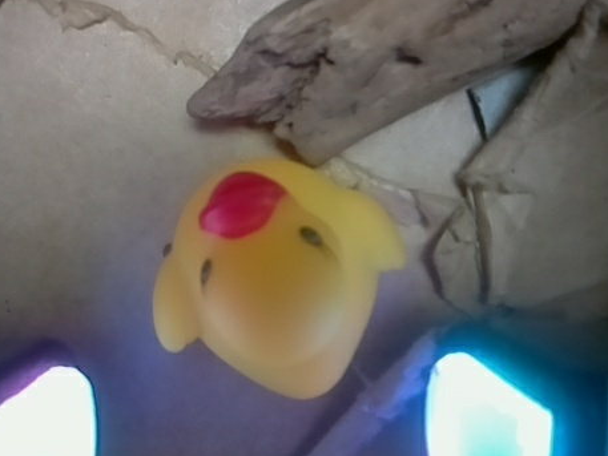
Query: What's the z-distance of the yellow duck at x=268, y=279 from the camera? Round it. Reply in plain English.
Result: I'd estimate 5 centimetres.
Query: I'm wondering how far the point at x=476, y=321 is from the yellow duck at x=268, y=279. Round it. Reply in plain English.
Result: About 4 centimetres, straight-line.
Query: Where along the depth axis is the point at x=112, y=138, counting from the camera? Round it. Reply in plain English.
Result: The point at x=112, y=138 sits about 6 centimetres away.
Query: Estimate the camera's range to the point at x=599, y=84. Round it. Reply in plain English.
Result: Depth: 7 centimetres.
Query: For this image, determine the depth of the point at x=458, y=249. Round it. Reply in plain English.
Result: Depth: 7 centimetres.
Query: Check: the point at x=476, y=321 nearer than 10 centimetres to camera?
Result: Yes
